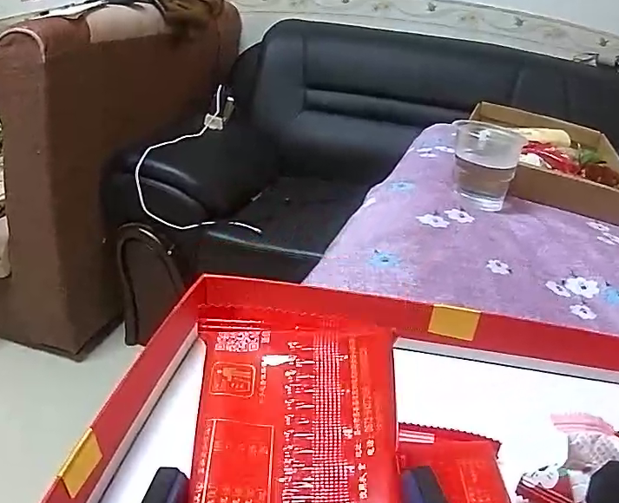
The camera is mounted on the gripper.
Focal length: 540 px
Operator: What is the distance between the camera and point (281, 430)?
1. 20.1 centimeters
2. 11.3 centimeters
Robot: 2. 11.3 centimeters
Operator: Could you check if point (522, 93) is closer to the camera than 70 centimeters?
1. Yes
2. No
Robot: 2. No
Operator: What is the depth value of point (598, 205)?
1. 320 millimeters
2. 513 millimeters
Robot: 2. 513 millimeters
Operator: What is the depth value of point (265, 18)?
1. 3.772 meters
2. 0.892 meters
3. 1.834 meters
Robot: 3. 1.834 meters
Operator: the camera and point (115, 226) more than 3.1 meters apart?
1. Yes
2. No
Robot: 2. No
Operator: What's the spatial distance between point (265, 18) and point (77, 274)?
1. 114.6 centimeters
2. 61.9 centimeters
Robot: 1. 114.6 centimeters
